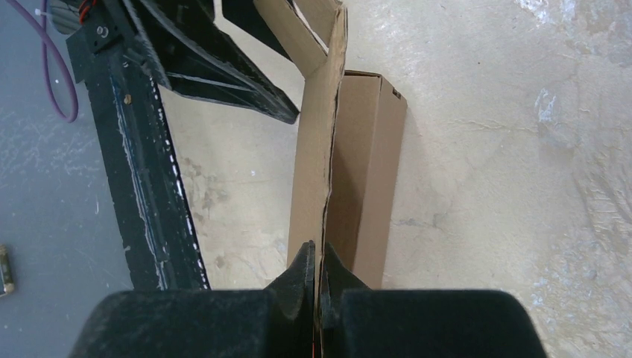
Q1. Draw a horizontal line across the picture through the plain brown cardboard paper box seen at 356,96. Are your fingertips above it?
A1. No.

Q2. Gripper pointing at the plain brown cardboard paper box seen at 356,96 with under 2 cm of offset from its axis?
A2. No.

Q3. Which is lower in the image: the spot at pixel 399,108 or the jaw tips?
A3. The jaw tips.

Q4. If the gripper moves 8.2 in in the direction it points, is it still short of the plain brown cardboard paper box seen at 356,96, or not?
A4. No.

